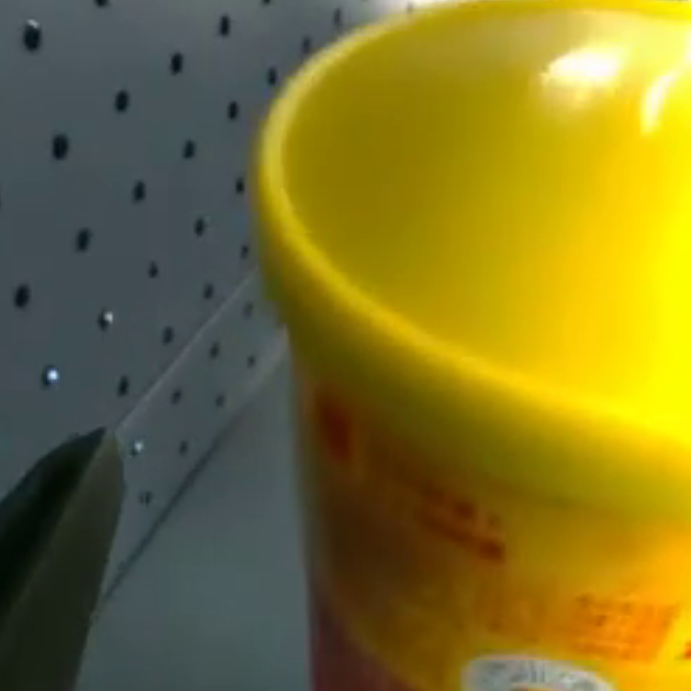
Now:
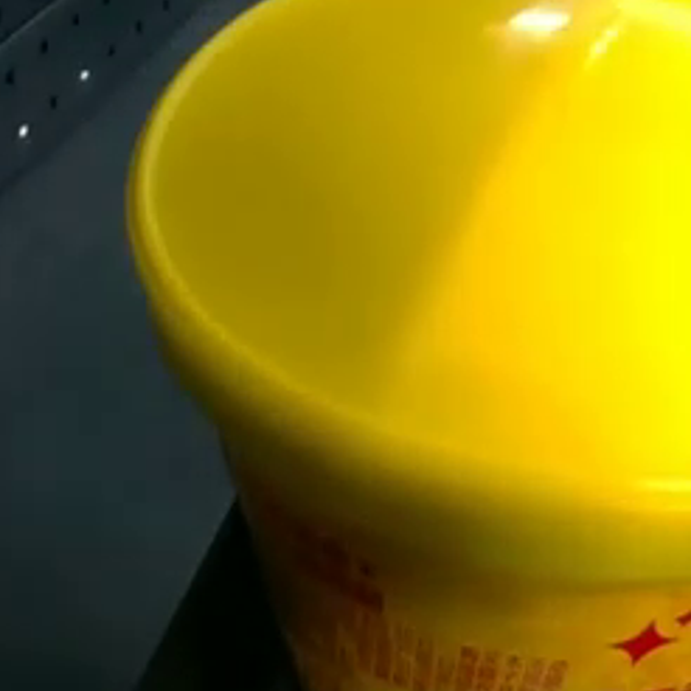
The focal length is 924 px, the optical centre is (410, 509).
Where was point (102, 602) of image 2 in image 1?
out of view
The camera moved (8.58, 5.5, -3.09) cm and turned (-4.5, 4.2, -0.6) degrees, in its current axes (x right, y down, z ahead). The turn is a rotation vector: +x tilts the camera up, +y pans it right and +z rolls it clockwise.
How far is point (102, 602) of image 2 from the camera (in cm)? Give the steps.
In image 1: out of view, so can't triangulate
Depth by eye ~ 28.2 cm
